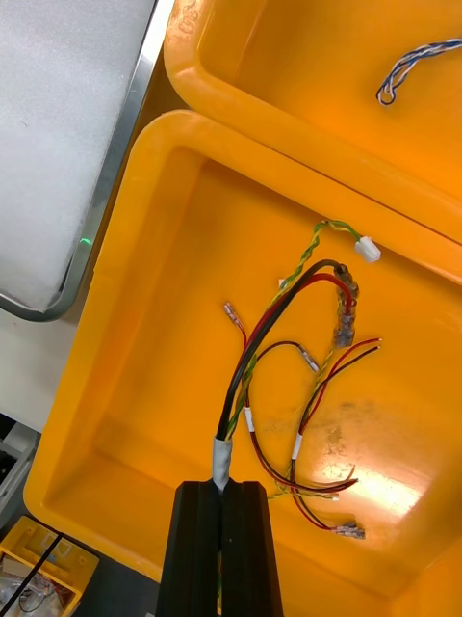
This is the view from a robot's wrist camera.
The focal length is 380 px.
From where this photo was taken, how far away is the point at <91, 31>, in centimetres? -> It's 21.7 cm away.
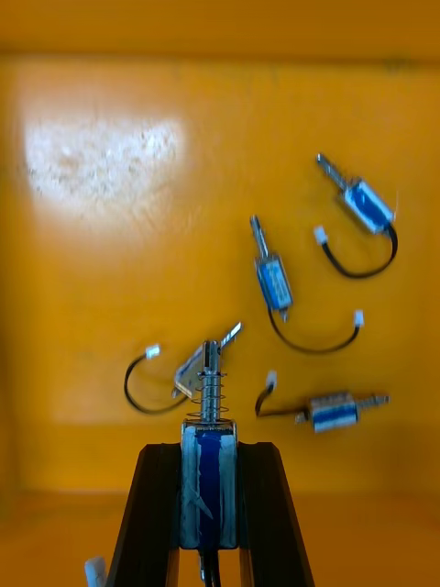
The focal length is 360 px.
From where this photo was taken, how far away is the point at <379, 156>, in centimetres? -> It's 20.1 cm away.
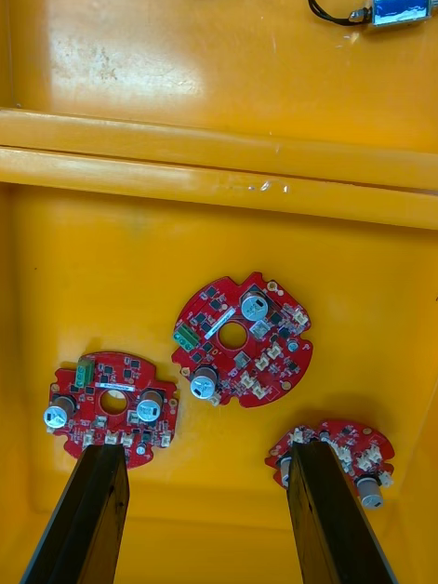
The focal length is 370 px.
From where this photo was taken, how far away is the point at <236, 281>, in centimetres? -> It's 24.1 cm away.
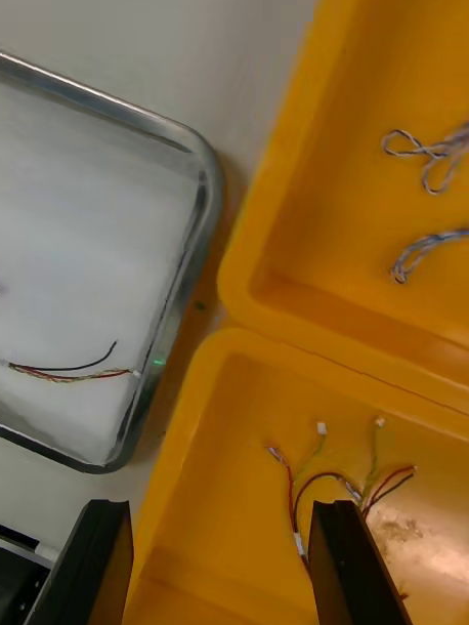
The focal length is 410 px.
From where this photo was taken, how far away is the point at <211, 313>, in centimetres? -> It's 28.5 cm away.
